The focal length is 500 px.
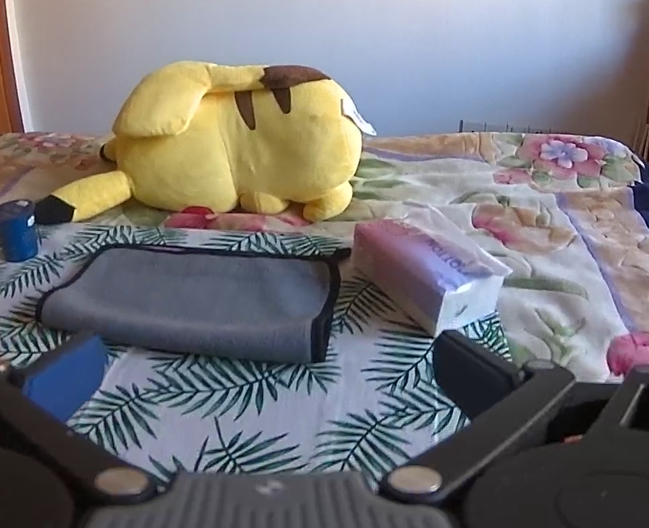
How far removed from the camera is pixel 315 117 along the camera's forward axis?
64.6cm

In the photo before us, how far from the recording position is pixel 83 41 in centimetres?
153.4

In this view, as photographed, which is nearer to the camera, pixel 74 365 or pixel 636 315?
pixel 74 365

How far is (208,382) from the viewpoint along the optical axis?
39.3 centimetres

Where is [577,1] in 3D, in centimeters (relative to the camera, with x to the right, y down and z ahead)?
(85.1, -81.6, 130.3)

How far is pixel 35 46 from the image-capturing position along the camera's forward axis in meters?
1.546

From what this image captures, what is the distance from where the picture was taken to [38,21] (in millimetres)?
1494

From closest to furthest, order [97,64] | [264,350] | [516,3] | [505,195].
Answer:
[264,350] < [505,195] < [516,3] < [97,64]

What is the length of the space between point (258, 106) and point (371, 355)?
0.401 meters

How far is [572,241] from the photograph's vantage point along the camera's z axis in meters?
0.631

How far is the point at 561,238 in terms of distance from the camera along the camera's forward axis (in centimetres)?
64.0

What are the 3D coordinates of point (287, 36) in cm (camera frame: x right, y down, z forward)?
(-11.1, -72.9, 148.8)

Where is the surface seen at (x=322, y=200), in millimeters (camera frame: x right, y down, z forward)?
(-2, -89, 699)

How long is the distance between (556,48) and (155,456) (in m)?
1.619

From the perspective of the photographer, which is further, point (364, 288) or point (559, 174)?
point (559, 174)

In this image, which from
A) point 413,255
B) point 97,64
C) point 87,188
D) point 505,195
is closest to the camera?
point 413,255

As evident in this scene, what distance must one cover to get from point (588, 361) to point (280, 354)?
0.989ft

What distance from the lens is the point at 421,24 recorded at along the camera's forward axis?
1423 mm

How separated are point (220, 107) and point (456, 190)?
389 millimetres

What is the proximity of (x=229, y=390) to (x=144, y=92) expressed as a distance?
17.70 inches

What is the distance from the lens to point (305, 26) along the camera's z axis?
4.805 feet

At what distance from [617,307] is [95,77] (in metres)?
1.774
